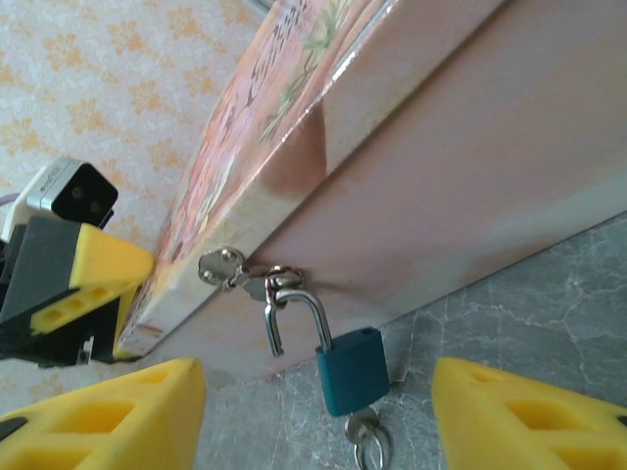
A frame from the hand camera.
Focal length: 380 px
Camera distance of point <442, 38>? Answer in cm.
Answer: ~7 centimeters
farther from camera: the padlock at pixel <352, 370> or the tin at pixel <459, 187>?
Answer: the padlock
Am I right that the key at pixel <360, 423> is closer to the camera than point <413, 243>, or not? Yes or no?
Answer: no
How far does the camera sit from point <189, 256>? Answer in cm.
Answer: ~13 centimeters
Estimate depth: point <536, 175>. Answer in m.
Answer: ~0.09 meters
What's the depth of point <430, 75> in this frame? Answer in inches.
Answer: ~3 inches
